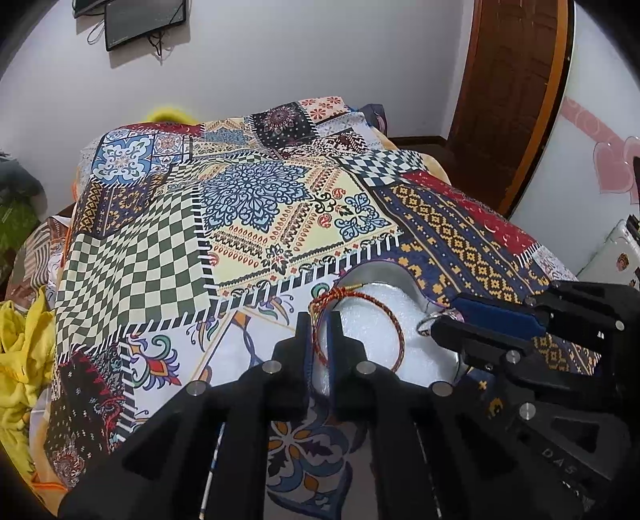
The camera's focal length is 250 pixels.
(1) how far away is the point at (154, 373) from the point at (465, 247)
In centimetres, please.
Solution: roughly 27.8 centimetres
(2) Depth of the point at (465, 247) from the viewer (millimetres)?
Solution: The depth is 206 millimetres.
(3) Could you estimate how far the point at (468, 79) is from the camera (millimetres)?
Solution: That's 1248 millimetres.
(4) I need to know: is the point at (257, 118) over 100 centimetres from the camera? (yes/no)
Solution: no
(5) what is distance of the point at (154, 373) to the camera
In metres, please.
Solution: I'd say 0.124 metres.
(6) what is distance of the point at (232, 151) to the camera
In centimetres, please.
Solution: 42.7 centimetres from the camera.
